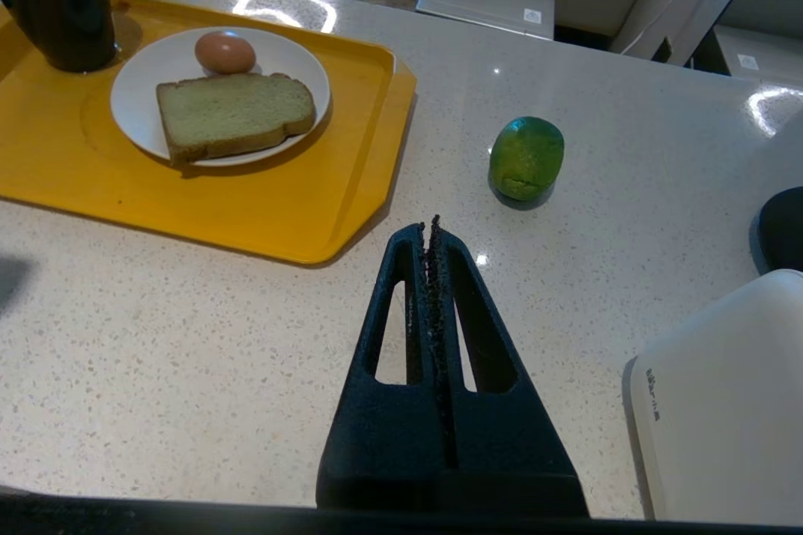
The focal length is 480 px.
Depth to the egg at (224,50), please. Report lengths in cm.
Roughly 46.2 cm from the viewpoint.
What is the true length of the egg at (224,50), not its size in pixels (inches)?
2.2 in, roughly.
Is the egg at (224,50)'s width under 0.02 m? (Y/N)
N
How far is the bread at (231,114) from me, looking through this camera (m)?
Its depth is about 0.435 m.
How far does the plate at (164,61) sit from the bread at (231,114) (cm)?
Looks like 11.3 cm.
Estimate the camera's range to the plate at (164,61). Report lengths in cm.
I'd estimate 47.9 cm.
